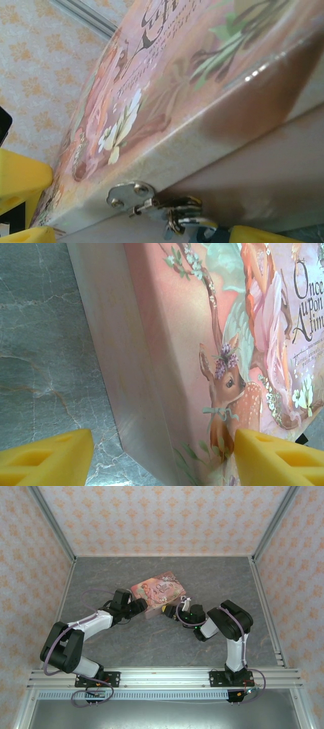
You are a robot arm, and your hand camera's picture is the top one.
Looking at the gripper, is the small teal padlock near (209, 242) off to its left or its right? It's right for the small teal padlock near (209, 242).
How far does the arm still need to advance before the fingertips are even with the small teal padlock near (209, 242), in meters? Estimated 0.008 meters.
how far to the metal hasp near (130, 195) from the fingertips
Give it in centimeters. Close to 2.1 centimeters.
